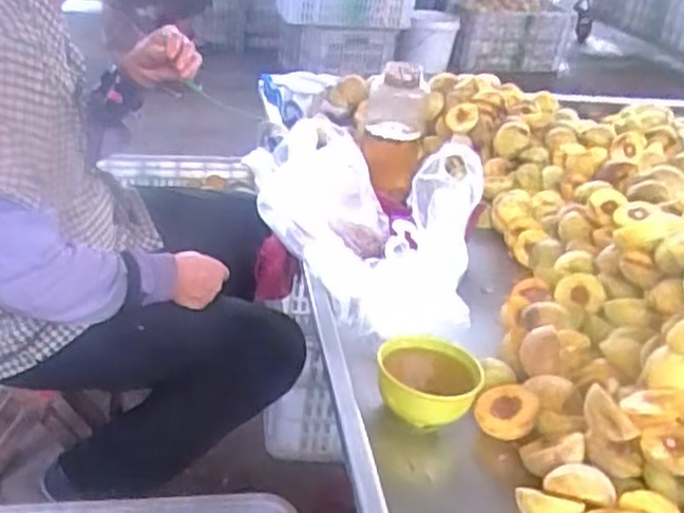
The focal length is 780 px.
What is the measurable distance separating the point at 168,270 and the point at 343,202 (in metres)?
0.320

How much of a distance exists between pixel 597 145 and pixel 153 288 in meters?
0.883

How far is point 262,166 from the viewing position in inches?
42.56

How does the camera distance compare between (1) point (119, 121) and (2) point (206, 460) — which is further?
(2) point (206, 460)

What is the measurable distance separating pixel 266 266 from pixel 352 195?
16.7 centimetres

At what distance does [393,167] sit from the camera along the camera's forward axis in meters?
1.395

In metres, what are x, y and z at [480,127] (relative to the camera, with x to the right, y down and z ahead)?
(0.250, -0.238, 1.498)

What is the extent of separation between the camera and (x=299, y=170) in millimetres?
1154

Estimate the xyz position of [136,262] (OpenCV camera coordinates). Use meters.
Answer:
(-0.246, 0.007, 0.911)

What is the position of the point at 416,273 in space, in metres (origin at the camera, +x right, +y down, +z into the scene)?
(0.092, 0.023, 1.023)

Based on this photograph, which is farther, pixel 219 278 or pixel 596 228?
pixel 596 228

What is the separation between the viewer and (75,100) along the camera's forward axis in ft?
3.066

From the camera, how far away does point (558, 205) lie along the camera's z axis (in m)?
1.338

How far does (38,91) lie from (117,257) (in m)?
0.207

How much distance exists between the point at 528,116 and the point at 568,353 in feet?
2.245

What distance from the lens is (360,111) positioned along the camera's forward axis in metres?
1.638

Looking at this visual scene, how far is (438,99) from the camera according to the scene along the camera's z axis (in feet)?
5.060

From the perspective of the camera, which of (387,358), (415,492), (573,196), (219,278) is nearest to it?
(415,492)

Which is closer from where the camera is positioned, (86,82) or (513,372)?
(513,372)

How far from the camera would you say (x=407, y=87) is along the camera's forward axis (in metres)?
1.311

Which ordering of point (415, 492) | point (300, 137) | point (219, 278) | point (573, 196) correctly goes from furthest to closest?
point (573, 196)
point (300, 137)
point (219, 278)
point (415, 492)

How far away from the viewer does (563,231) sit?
1201 mm

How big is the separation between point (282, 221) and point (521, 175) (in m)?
0.519
